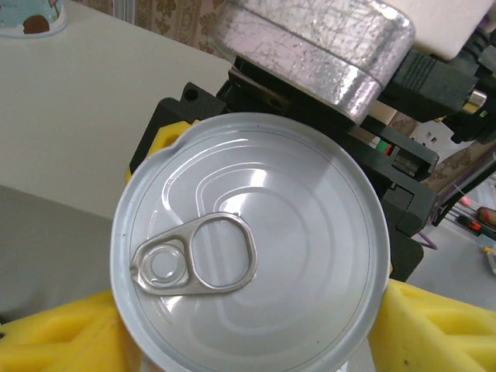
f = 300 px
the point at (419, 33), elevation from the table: 0.13 m.
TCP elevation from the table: 0.06 m.
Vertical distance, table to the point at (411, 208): 0.08 m.
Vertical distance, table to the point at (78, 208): 0.00 m.
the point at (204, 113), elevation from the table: 0.07 m.
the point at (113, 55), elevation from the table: 0.00 m.
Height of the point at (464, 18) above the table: 0.14 m.
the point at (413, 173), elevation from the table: 0.08 m.
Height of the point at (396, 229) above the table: 0.07 m.
